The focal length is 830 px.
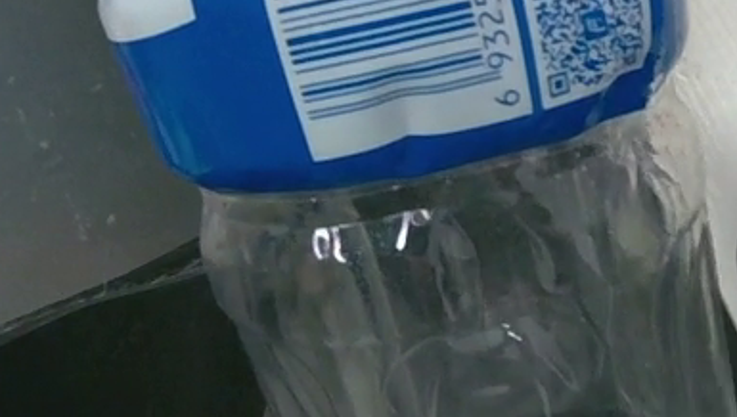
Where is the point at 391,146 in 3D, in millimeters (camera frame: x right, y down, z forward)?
(2, -6, 77)

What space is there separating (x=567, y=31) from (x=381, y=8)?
17 mm

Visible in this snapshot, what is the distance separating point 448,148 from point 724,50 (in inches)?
9.92

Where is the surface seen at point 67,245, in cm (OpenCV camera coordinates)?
(-15.7, 1.8, 48.8)

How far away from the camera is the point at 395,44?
7.3cm

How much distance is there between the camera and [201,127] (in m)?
0.084

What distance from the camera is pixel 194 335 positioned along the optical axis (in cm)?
11.6

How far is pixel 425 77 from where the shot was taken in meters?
0.074

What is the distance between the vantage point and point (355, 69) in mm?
75

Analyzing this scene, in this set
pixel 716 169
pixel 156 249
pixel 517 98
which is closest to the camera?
pixel 517 98

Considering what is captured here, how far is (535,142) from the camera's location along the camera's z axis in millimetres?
77

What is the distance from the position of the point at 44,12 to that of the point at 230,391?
409 millimetres

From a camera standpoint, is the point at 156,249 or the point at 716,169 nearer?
the point at 716,169

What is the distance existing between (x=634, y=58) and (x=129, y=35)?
0.161ft

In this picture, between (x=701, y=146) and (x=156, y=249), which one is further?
(x=156, y=249)

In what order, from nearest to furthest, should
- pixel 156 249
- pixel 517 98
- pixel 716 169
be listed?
pixel 517 98
pixel 716 169
pixel 156 249

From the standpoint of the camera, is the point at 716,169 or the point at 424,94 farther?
the point at 716,169

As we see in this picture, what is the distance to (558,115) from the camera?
7.5 cm

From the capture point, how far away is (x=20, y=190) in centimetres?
50.5

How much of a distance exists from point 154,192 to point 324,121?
0.388m

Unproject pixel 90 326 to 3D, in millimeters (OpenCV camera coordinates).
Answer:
(-29, 12, 99)

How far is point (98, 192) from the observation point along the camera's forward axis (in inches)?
18.56
